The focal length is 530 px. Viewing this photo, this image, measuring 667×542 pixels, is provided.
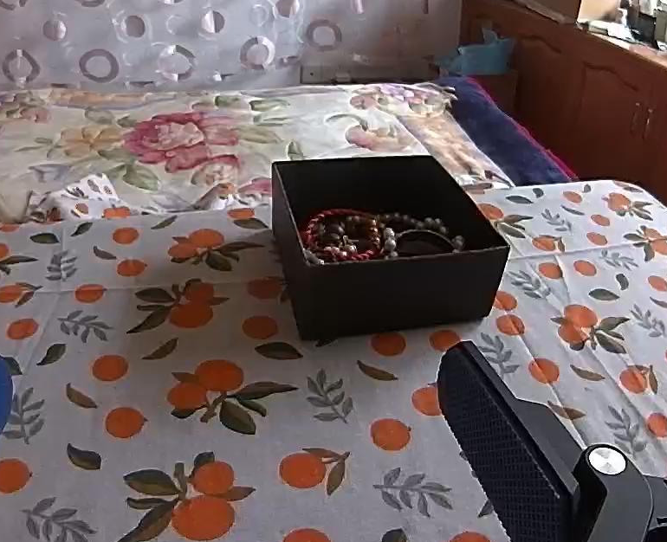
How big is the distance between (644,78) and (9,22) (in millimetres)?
2276

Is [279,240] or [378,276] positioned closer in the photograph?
[378,276]

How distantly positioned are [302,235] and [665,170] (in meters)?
1.43

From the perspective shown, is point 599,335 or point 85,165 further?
point 85,165

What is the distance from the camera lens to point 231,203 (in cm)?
90.8

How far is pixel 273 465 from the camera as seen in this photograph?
24.7 cm

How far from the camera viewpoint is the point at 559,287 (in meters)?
0.38

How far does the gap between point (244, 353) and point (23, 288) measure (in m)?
0.17

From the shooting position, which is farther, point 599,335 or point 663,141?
point 663,141

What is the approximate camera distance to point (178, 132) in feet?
3.84

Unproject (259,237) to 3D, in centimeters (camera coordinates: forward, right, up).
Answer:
(39.9, -5.6, 2.5)

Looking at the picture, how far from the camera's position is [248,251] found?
0.38 m

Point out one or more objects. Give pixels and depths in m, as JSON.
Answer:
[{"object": "floral bedspread", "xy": [193, 141], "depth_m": 1.139}, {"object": "orange-print cloth", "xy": [210, 479], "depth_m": 0.236}, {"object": "black open box", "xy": [388, 280], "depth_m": 0.300}]

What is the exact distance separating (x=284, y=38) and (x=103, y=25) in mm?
747

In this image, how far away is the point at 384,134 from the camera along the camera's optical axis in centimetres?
124.8

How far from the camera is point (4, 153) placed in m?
0.96

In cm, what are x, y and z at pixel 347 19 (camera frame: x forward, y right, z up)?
(204.9, 9.0, 103.4)

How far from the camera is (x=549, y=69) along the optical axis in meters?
1.74
